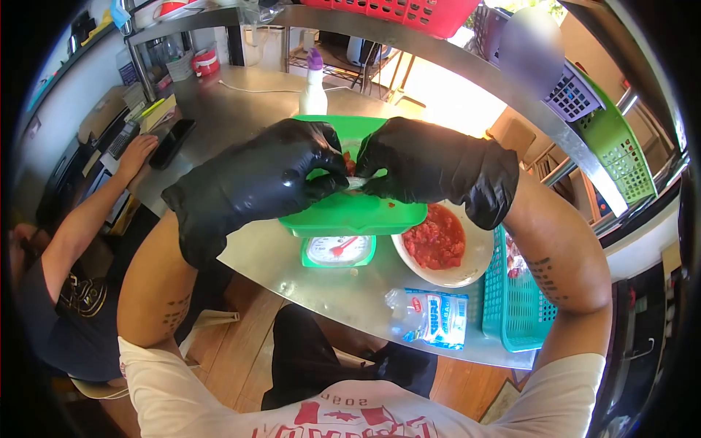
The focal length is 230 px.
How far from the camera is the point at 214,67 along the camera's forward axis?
605 mm

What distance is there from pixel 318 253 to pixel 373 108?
455 mm

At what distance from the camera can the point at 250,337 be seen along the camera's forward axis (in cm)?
95.7

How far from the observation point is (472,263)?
0.375 m

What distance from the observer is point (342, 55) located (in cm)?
89.9

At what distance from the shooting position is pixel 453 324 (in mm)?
345

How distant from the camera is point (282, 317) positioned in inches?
24.09

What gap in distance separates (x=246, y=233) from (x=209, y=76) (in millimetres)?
731

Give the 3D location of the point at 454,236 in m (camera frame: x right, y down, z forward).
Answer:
(0.207, 0.029, 0.422)

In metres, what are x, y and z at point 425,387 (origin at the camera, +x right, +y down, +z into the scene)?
(0.203, 0.458, 0.472)

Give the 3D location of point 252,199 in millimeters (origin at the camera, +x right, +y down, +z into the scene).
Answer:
(-70, -16, 145)

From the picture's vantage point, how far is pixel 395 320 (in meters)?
0.362

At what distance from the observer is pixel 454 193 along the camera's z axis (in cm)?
15.8

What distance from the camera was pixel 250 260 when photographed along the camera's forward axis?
375 mm
